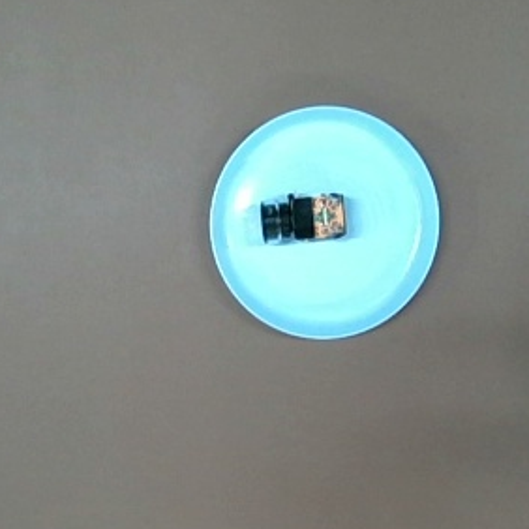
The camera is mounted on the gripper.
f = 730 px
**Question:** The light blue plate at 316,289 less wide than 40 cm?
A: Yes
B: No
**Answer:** A

